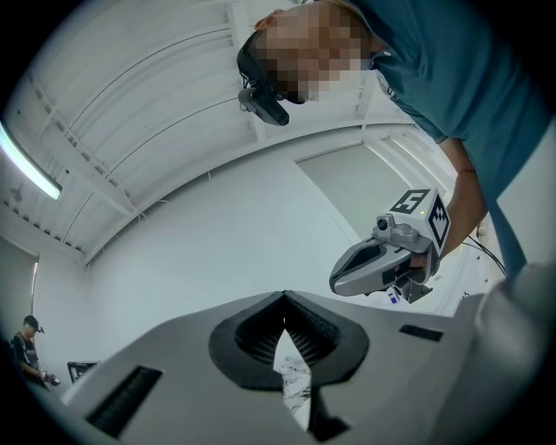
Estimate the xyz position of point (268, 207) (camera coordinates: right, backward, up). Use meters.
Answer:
(-0.099, -1.079, 0.141)

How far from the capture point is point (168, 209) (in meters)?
1.173

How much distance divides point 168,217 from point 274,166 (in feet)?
4.120

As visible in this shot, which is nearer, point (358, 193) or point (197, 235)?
point (197, 235)

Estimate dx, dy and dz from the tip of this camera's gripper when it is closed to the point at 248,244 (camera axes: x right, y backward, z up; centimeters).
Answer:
(-23.7, -83.7, -9.8)

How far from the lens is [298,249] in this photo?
90.2 centimetres

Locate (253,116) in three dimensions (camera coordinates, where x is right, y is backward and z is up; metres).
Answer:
(-0.242, -0.980, 0.984)

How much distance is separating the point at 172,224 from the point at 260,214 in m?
0.910

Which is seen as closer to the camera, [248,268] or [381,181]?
[248,268]

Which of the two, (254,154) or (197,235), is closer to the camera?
(197,235)

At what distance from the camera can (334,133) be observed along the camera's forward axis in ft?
5.258

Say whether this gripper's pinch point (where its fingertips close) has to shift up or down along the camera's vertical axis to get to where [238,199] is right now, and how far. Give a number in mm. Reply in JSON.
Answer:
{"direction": "up", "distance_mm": 277}

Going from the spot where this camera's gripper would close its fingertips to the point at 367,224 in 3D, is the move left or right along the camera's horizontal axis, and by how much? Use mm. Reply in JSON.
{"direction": "right", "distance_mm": 824}

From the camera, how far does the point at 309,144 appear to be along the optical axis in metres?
1.478

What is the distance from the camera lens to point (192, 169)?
117.1cm

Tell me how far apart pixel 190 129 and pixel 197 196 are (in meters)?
0.681

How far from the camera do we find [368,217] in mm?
1151

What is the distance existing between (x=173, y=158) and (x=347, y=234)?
180.6 centimetres

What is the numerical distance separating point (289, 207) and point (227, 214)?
0.537 m

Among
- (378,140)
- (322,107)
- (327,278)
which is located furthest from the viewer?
(378,140)

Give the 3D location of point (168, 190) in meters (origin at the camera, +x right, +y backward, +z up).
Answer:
(-1.205, -1.139, 0.361)

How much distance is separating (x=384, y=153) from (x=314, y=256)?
199.2cm

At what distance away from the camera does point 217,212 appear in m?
1.098

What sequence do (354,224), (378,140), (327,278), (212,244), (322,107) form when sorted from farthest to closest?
(378,140), (322,107), (354,224), (212,244), (327,278)

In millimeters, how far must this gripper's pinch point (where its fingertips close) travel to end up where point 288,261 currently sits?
785

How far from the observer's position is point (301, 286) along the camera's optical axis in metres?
0.783

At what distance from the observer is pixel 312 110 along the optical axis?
1328 millimetres
